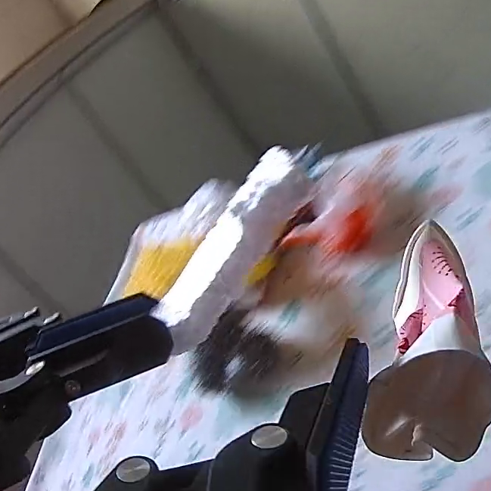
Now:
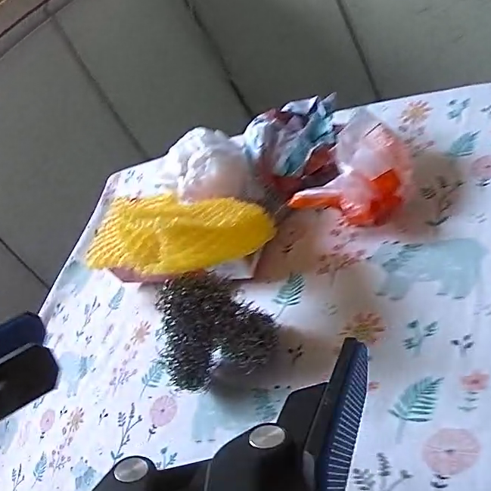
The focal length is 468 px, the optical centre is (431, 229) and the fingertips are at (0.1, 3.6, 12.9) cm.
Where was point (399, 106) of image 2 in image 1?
[376, 148]
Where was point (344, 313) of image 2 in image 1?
[330, 326]
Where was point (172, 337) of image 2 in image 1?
[198, 352]
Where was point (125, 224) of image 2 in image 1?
[154, 264]
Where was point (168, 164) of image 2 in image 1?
[187, 213]
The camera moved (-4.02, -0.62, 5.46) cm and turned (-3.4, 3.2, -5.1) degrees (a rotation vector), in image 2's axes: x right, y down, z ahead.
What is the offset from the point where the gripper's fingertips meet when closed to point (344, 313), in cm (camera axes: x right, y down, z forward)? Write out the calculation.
Match in image 1: (330, 326)
Lens distortion: small
Corrected for the turn = (330, 326) rotated by (3.4, -3.2, 5.1) degrees = (296, 288)
Disparity in x = 296 - 344 = -48 px
Pixels from centre = 296 - 431 = -135 px
Depth = (focal length * move right - pixels from centre * move ahead) / disparity = (468 * (-4.02) - (-135) * 5.46) / (-48) = (-1881.36 - (-737.1)) / (-48) = -1144.26 / (-48) = 23.8 cm
Right of the camera ~ -4.6 cm
Down from the camera ~ 4.4 cm
Offset = (right, down, depth) - fingertips = (-4.6, 4.4, 23.8) - (0.1, 3.6, 12.9) = (-4.7, 0.8, 10.9) cm
Between the fingers? no
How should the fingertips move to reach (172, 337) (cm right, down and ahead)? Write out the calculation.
Match in image 1: (198, 352)
Lens distortion: large, but it mostly cancels out here
Corrected for the turn = (198, 352) rotated by (3.4, -3.2, 5.1) degrees = (159, 303)
Disparity in y = 303 - 337 = -34 px
Pixels from centre = 303 - 229 = 74 px
Depth = (focal length * move down - pixels from centre * move ahead) / disparity = (468 * (-0.62) - 74 * 5.46) / (-34) = (-290.16 - 404.04) / (-34) = -694.2 / (-34) = 20.4 cm
Right of the camera ~ -13.0 cm
Down from the camera ~ 5.4 cm
Offset = (right, down, depth) - fingertips = (-13.0, 5.4, 20.4) - (0.1, 3.6, 12.9) = (-13.1, 1.8, 7.5) cm
Between the fingers? no
